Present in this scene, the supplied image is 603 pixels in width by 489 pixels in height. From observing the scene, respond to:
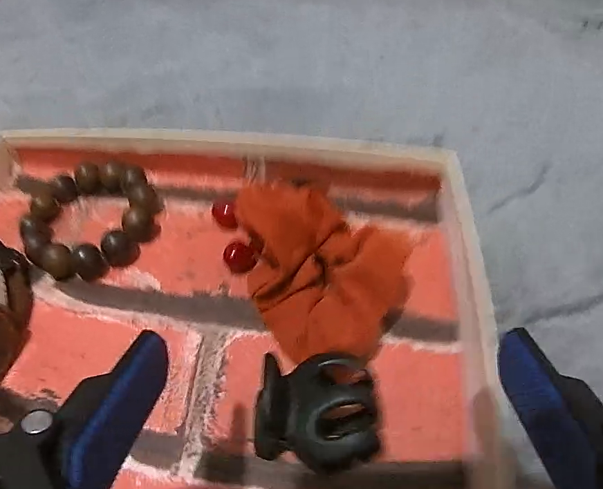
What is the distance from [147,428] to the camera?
0.171 m

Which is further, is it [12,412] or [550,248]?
[550,248]

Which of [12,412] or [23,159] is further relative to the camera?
[23,159]

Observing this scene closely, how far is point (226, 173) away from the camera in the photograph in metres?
0.272

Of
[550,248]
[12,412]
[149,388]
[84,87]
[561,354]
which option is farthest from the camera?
[84,87]

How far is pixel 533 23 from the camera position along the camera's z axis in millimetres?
503

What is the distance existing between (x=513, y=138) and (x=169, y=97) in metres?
0.298

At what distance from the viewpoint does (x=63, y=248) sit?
0.215m

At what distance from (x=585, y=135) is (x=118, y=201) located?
38.4 cm

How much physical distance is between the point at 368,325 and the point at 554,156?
0.239 meters

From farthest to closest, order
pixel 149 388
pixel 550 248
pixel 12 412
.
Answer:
pixel 550 248 → pixel 12 412 → pixel 149 388

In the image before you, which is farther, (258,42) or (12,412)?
(258,42)

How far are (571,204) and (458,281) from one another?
130 millimetres

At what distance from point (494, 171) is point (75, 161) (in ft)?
1.001

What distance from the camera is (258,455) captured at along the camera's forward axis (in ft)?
0.542

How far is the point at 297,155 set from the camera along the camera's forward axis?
258 millimetres

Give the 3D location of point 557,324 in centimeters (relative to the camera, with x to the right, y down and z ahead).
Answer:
(13.9, 4.7, 20.3)

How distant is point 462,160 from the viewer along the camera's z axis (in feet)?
0.966

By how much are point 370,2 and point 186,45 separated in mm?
269

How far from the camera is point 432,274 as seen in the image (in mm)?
227

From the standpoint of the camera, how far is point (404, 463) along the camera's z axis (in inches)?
6.35

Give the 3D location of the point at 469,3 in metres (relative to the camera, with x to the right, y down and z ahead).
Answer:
(0.254, -0.369, 0.544)

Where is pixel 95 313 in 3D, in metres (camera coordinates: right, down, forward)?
(-0.111, 0.038, 0.209)
